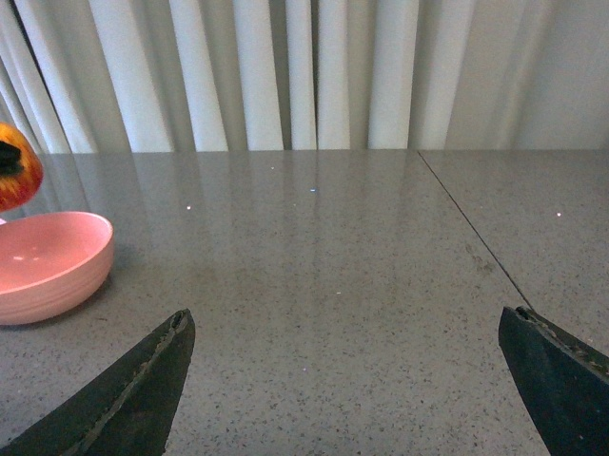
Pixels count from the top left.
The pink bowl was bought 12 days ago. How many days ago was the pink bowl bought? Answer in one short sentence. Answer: The pink bowl was bought 12 days ago.
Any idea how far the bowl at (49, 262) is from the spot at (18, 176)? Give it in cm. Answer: 10.5 cm.
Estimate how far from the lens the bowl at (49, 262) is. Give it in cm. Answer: 38.6 cm.
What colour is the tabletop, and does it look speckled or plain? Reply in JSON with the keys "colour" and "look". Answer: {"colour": "grey", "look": "speckled"}
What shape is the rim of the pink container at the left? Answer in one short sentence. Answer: Its rim is round.
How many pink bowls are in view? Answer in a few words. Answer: One pink bowl
